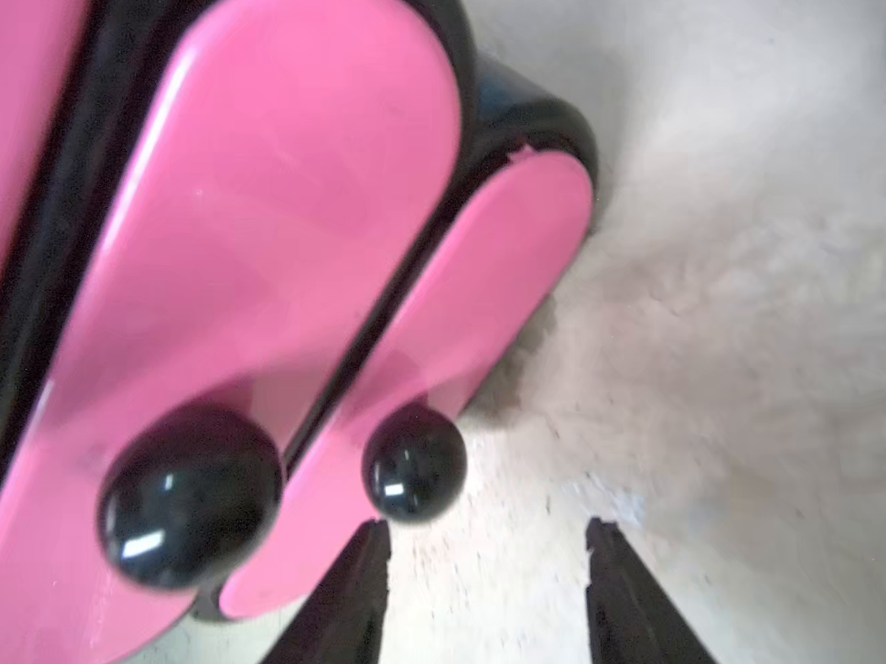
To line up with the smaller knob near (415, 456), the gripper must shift left.
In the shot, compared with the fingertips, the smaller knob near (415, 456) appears higher.
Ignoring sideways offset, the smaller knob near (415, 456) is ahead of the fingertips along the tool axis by 2.6 cm.
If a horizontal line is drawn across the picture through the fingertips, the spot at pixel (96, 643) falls below it.
